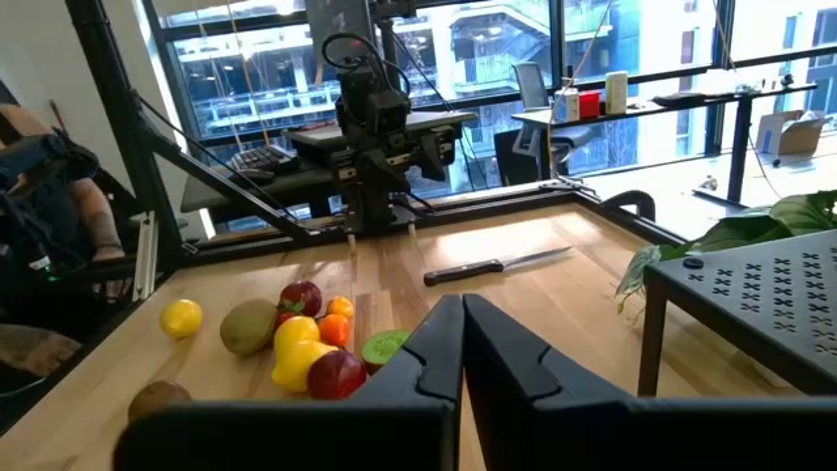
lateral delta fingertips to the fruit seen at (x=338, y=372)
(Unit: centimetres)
8.2 cm to the left or so.
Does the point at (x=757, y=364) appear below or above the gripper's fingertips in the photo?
The point at (x=757, y=364) appears below the gripper's fingertips in the photo.
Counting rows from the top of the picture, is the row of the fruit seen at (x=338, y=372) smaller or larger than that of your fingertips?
The row number is larger for the fruit seen at (x=338, y=372).
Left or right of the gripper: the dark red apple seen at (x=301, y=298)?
Should be left.
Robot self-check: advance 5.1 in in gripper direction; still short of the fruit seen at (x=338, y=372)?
Yep.
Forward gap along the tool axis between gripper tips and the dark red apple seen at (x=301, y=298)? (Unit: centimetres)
I'd say 32.8 cm.
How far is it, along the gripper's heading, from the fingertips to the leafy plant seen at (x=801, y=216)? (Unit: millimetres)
166 mm from the fingertips.
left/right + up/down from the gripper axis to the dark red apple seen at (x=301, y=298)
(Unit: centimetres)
Move the gripper 15.4 cm to the left and 17.9 cm down.
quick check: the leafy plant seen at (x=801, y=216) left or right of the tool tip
From what I can see, right.
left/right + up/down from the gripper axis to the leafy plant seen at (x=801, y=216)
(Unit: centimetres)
To center the leafy plant seen at (x=801, y=216) on the tool axis, the gripper moves 23.4 cm to the right and 2.9 cm down.
